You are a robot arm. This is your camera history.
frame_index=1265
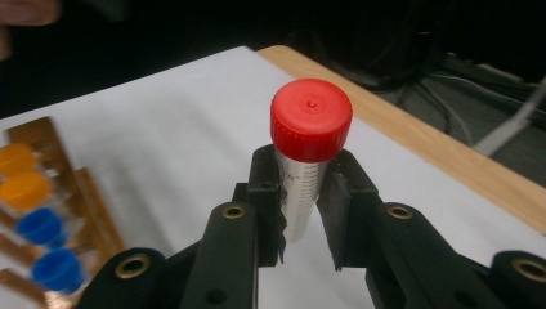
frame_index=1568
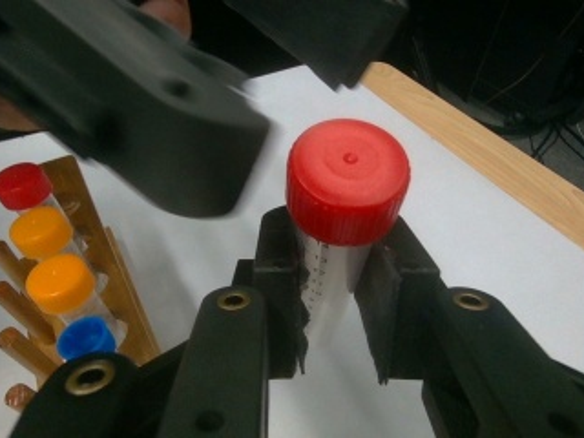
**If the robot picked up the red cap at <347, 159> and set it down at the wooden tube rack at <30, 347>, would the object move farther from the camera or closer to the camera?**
farther

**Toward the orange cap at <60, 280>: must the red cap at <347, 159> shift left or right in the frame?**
left

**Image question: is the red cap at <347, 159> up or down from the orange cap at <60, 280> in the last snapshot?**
up

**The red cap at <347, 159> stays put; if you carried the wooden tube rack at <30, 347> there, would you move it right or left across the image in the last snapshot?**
right

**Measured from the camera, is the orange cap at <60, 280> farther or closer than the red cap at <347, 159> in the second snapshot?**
farther

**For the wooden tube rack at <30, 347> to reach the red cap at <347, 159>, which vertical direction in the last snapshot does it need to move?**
up

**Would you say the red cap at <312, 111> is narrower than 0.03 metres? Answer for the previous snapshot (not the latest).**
Yes

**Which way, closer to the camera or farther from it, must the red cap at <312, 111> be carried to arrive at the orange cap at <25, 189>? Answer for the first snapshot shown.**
farther

